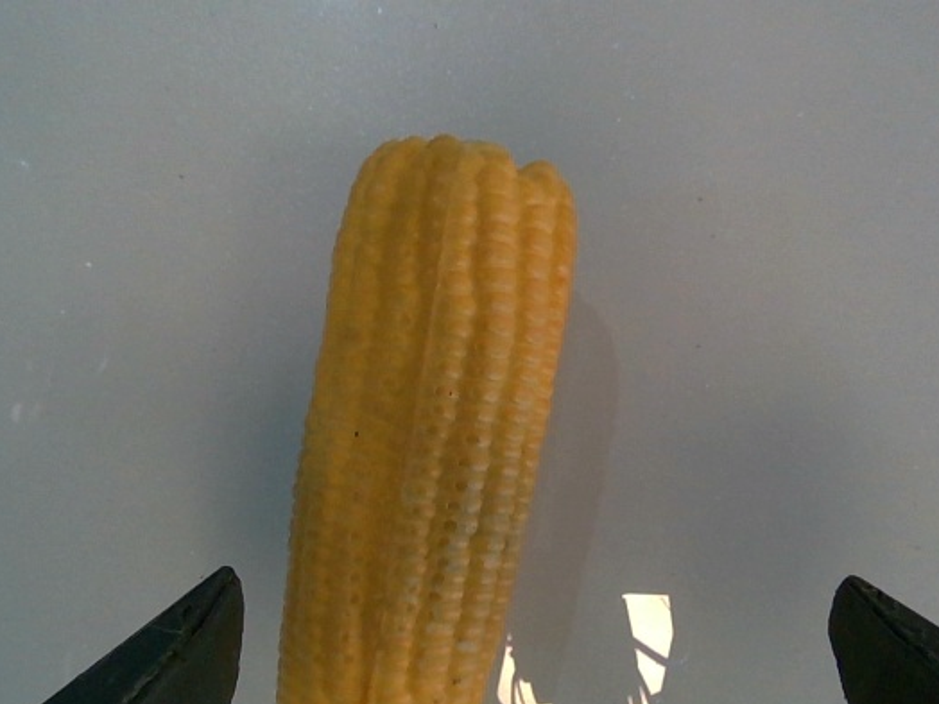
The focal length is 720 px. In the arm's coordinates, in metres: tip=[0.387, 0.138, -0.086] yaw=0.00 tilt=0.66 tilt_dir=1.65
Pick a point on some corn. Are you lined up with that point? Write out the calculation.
Corn: at (432, 484)
Where the gripper would land, going straight down: (528, 579)
Offset right in the image ≈ -0.018 m
Offset up in the image ≈ 0.018 m
Image right, in the arm's axes = (cos(yaw), sin(yaw)) = (cos(0.00), sin(0.00)) = (1.000, 0.000)
Image up, in the arm's axes = (-sin(yaw), cos(yaw)) = (0.000, 1.000)
Move = offset right × image right + offset up × image up = -0.018 × (1.000, 0.000) + 0.018 × (0.000, 1.000) = (-0.018, 0.018) m
Goal = tip + move = (0.387, 0.138) + (-0.018, 0.018) = (0.369, 0.156) m
Length of the move = √((-0.018)² + 0.018²) = 0.025 m
Lined up (within 0.02 m)? 0.025 ≥ 0.02, so no
